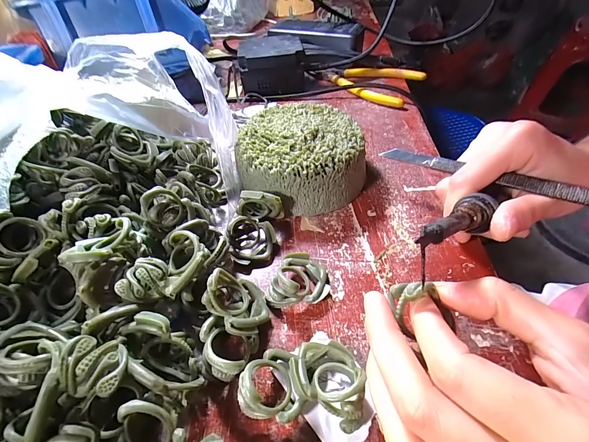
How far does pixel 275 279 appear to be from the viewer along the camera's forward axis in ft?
0.536

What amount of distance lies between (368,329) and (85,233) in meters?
0.174

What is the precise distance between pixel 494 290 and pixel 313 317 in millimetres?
91

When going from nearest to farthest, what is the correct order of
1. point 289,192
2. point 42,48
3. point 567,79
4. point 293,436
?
point 293,436, point 289,192, point 42,48, point 567,79

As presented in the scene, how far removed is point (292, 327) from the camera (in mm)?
162

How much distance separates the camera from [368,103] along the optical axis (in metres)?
0.337

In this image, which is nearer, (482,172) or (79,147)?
(482,172)

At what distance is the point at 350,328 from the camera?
16.0 centimetres

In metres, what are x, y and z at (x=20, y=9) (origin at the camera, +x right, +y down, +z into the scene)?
(-0.281, -0.217, 0.291)

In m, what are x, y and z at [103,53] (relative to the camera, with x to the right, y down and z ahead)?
(-0.140, -0.122, 0.207)

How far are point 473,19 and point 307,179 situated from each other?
276.7cm

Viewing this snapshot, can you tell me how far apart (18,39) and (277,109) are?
0.299 m

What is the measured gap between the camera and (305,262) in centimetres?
18.3

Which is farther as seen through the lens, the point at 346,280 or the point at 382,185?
the point at 382,185

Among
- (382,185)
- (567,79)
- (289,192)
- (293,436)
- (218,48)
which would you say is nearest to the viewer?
(293,436)

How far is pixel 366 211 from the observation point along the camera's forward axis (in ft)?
0.724

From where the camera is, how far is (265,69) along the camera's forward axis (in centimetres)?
33.7

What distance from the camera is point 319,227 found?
8.39 inches

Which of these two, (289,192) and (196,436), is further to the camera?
(289,192)

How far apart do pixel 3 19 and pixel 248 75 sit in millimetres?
275

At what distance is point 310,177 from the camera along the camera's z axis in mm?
197

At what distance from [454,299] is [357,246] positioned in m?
0.083

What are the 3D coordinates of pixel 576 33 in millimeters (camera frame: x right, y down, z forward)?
(1232, -818, 1237)
